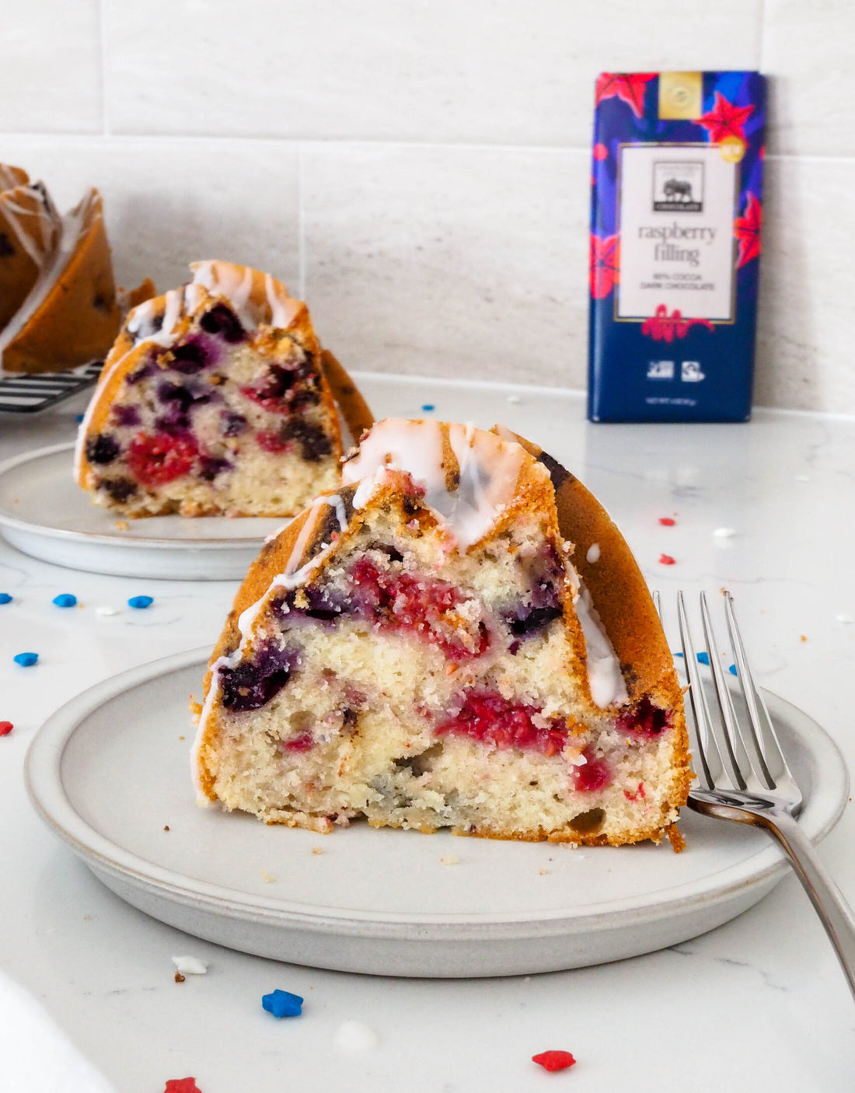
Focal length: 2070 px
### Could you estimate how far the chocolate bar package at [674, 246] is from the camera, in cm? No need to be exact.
The camera is 94cm from the chocolate bar package at [674, 246].

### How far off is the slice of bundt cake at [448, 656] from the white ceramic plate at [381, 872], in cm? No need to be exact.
About 6cm apart.

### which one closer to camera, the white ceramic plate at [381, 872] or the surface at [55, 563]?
The nearer one is the white ceramic plate at [381, 872].

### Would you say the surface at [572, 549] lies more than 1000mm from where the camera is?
No.

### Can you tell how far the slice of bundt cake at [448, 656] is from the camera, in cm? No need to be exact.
Maybe 50cm.

